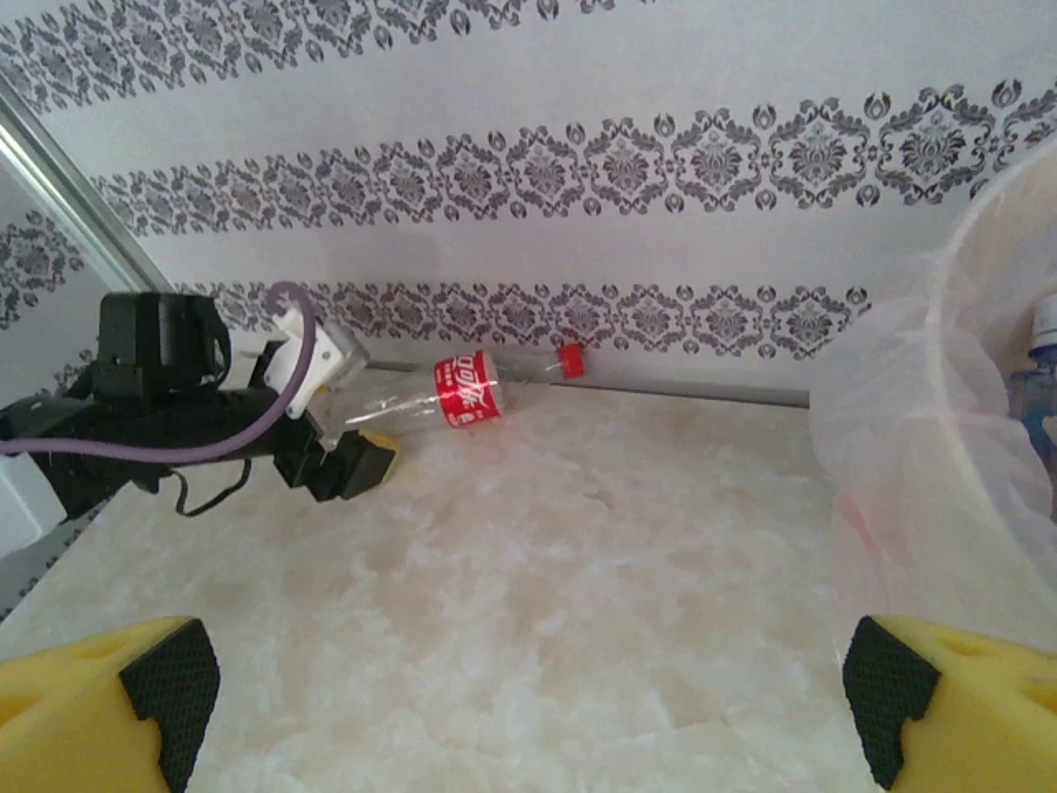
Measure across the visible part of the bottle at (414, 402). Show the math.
Actual size ≈ 22.7 cm
Edges: (318, 427), (582, 360)
Size in the image = √((582 − 318)² + (427 − 360)²) = 272 px
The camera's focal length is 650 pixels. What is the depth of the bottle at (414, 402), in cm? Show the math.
Depth = focal length × actual size ÷ size in the image = 650 × 22.7 ÷ 272 = 54.2 cm
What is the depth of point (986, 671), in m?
0.072
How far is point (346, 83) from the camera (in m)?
0.465
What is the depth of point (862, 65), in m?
0.345
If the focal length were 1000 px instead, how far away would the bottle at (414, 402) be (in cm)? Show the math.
Depth = focal length × actual size ÷ size in the image = 1000 × 22.7 ÷ 272 = 83.5 cm
